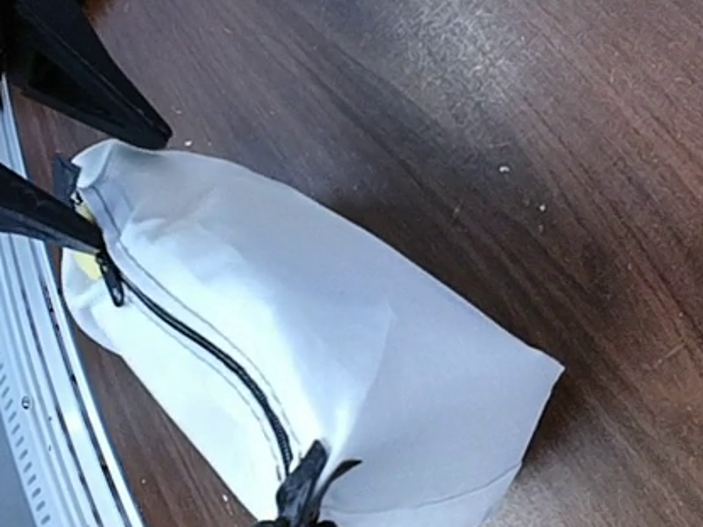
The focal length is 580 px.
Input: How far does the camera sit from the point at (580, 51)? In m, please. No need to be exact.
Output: About 0.20 meters.
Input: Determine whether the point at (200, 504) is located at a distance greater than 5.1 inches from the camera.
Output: Yes.
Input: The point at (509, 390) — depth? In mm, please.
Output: About 144 millimeters.
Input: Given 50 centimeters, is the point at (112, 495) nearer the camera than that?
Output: Yes.
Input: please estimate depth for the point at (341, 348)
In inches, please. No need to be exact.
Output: About 4 inches.
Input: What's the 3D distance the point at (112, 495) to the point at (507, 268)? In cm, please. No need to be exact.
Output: About 27 centimeters.
